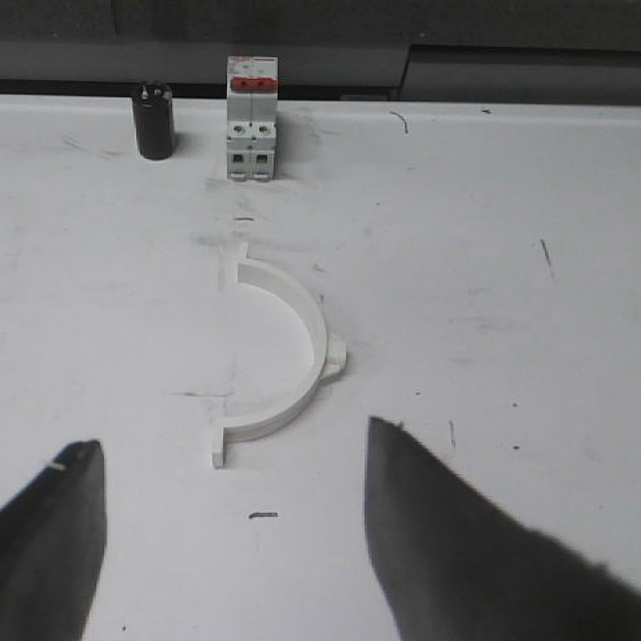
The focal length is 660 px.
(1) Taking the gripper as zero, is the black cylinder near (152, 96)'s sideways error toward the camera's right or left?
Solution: left
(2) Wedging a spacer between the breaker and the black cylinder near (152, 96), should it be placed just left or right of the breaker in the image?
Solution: left
